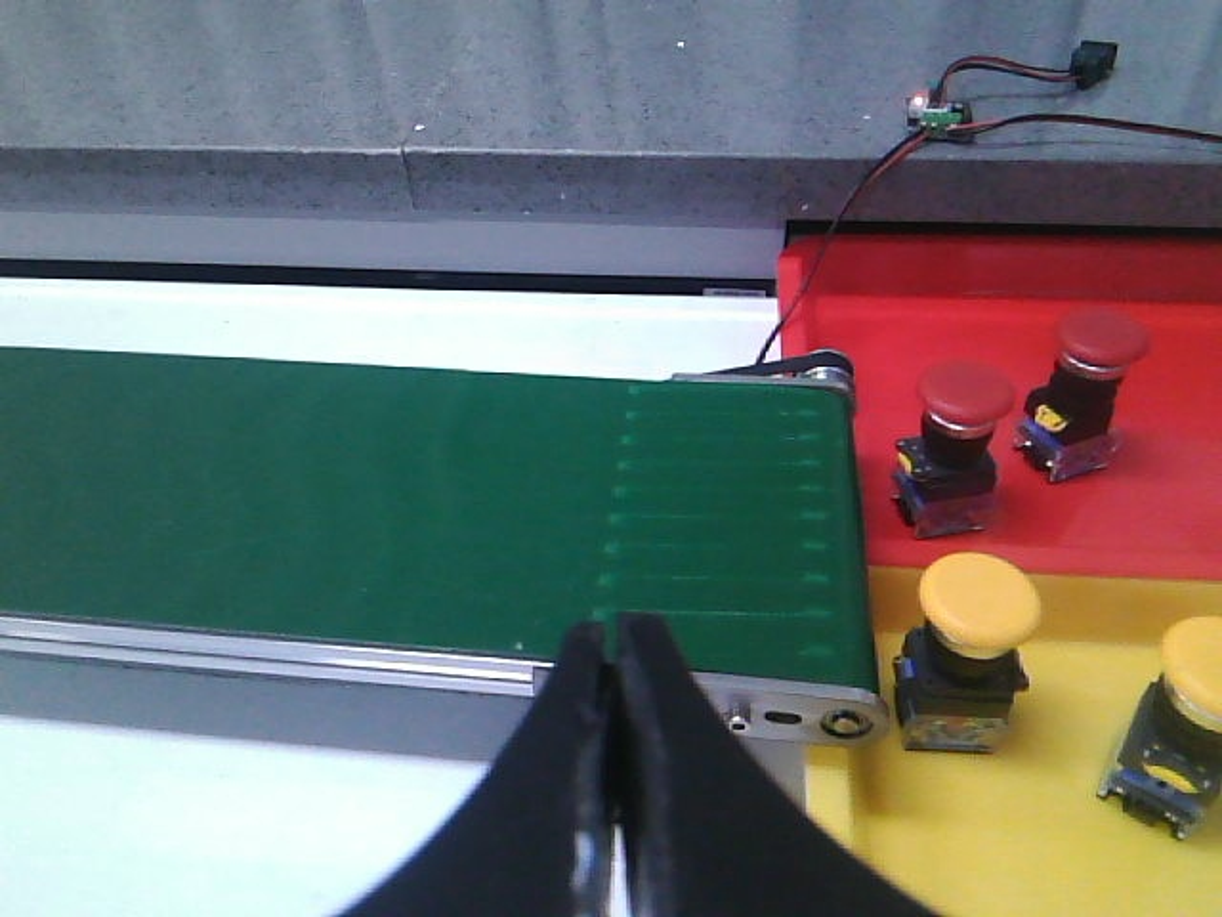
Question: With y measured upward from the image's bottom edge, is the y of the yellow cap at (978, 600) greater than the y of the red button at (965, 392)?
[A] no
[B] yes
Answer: A

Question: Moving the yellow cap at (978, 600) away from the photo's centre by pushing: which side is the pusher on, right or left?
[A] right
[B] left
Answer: B

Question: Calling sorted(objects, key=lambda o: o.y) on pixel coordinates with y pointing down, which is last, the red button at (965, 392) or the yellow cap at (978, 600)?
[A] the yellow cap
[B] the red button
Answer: A

